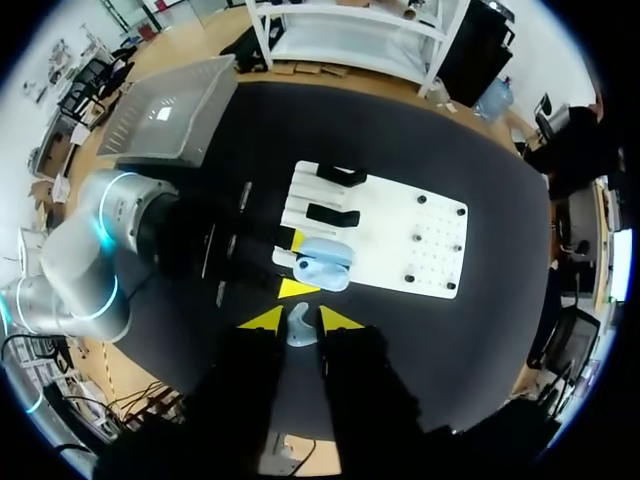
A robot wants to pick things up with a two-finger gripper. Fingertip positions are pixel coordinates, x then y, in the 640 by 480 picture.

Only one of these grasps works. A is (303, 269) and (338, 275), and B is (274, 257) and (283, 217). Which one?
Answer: B

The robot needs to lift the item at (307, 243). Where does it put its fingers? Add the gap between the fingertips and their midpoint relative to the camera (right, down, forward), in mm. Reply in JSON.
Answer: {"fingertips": [[265, 254], [272, 215]], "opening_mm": 43, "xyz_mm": [-42, 2, 223]}

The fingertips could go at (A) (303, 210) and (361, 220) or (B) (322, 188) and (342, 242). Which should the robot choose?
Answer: A

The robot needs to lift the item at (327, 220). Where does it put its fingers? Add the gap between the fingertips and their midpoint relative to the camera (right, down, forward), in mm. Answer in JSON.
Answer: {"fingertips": [[304, 206], [361, 225]], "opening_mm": 83, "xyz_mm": [34, -24, 286]}

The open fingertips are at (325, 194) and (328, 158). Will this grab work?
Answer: Yes

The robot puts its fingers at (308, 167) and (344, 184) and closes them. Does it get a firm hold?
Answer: No

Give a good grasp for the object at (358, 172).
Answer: [[337, 191], [342, 165]]

